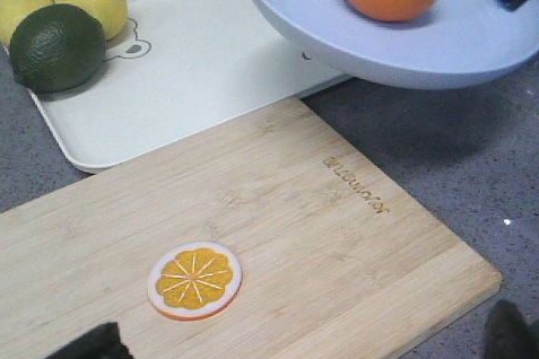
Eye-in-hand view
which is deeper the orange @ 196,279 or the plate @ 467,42 The plate
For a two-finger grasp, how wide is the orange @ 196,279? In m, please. ~0.057 metres
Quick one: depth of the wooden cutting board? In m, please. ~0.347 metres
